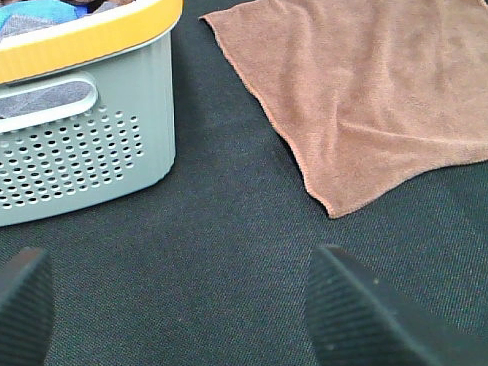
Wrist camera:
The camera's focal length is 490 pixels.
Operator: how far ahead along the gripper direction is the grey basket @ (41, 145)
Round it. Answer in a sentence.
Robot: Counting only the direction the gripper points, the grey basket @ (41, 145) is ahead of the jaw tips by 0.23 m.
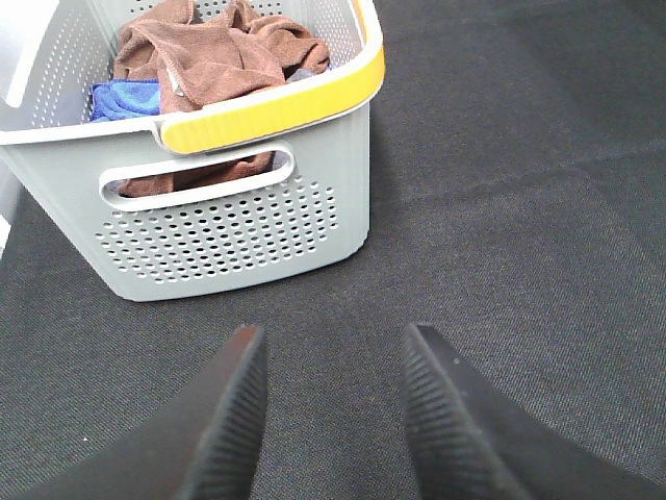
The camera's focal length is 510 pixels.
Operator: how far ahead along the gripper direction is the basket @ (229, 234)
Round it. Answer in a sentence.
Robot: Counting only the direction the gripper points, the basket @ (229, 234) is ahead of the jaw tips by 0.24 m.
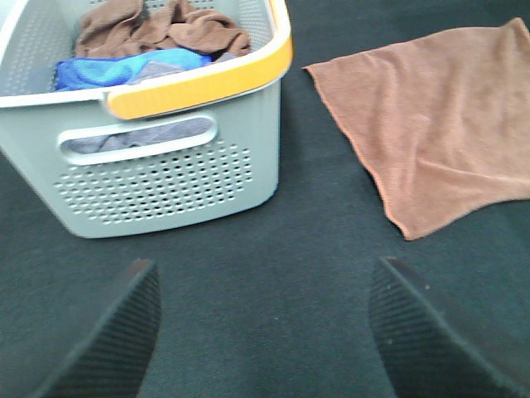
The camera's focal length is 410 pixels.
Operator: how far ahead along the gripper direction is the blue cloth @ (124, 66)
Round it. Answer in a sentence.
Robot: Counting only the direction the gripper points, the blue cloth @ (124, 66) is ahead of the jaw tips by 0.42 m.
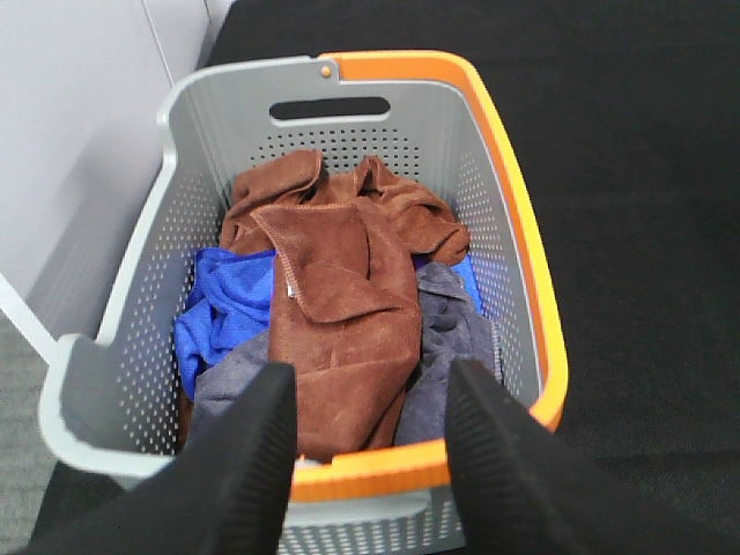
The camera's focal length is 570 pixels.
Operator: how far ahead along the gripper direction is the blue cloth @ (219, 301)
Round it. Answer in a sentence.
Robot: Counting only the direction the gripper points, the blue cloth @ (219, 301) is ahead of the jaw tips by 0.32 m.
